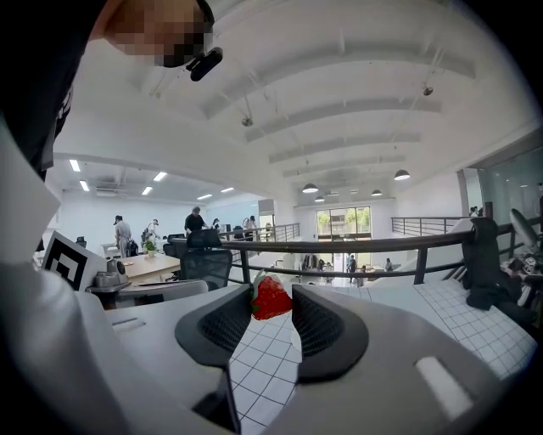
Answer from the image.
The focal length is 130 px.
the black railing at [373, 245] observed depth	658 mm
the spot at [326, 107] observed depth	2327 mm
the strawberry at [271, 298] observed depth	92 mm
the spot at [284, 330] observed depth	403 mm
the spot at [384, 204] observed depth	4899 mm
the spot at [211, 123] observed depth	2395 mm
